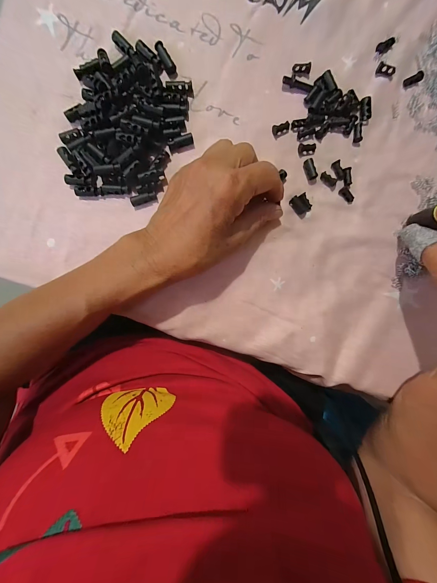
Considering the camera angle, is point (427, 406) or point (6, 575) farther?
point (427, 406)

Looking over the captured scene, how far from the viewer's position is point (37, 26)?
0.210m

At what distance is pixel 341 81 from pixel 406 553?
42.1 centimetres

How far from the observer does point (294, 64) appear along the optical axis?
0.223 m

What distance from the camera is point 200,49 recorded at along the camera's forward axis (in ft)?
0.721

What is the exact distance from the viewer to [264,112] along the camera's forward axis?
229 mm

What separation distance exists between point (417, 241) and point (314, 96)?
0.167 m

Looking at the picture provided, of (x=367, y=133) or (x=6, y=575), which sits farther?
(x=367, y=133)

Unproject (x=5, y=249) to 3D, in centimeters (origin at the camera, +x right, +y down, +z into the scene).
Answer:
(-20.2, -4.0, 22.2)

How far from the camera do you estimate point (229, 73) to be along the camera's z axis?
0.223m

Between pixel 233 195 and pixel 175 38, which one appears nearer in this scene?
pixel 233 195

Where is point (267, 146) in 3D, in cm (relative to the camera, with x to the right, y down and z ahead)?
(4.9, -14.3, 23.2)

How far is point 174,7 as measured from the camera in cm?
21.5

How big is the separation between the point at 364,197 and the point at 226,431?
25.5 centimetres

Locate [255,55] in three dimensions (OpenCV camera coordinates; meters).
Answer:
(0.035, -0.222, 0.221)

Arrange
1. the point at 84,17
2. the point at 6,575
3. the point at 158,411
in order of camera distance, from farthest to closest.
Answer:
the point at 84,17, the point at 158,411, the point at 6,575

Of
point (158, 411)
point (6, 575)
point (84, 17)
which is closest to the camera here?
point (6, 575)

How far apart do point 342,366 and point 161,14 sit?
1.254ft

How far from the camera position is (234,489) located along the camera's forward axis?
151mm

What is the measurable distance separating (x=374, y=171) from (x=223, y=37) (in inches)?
7.63

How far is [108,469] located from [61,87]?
1.027 feet

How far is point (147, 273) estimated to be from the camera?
17.9cm

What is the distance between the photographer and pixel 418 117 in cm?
23.7
